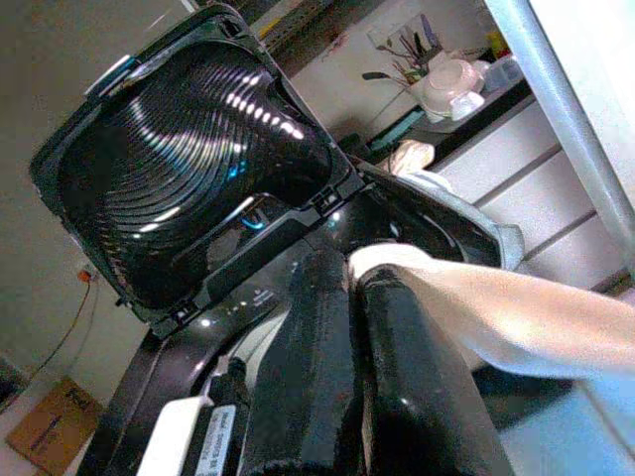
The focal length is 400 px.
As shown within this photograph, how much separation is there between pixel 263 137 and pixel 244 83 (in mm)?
90

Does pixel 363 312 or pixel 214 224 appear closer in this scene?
pixel 363 312

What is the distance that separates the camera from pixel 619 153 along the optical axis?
255 mm

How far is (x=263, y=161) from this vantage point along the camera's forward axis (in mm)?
692

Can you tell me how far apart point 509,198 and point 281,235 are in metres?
0.599

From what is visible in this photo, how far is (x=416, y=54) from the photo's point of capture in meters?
1.444

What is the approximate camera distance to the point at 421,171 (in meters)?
0.607

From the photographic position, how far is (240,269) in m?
0.799

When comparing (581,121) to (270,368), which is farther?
(581,121)

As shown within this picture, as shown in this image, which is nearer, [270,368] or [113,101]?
[270,368]

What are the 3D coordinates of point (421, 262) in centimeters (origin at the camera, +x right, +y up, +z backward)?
(2.5, -0.7, -9.3)

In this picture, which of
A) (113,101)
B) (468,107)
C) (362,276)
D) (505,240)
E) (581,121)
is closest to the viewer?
(362,276)

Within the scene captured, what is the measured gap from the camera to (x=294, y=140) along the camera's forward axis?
68.8cm

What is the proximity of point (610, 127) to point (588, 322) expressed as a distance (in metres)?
0.217

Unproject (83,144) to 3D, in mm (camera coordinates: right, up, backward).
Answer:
(-397, 155, -688)

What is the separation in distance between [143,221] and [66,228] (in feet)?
0.469

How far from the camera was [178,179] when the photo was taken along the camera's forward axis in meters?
0.692

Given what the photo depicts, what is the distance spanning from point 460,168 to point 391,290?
3.327 ft

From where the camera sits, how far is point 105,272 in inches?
29.18

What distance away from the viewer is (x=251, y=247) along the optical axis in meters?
0.781

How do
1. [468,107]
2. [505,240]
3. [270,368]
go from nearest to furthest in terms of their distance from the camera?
1. [270,368]
2. [505,240]
3. [468,107]

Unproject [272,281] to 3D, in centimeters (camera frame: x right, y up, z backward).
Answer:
(-8.5, -9.5, -80.9)

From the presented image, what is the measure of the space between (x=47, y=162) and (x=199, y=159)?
277mm
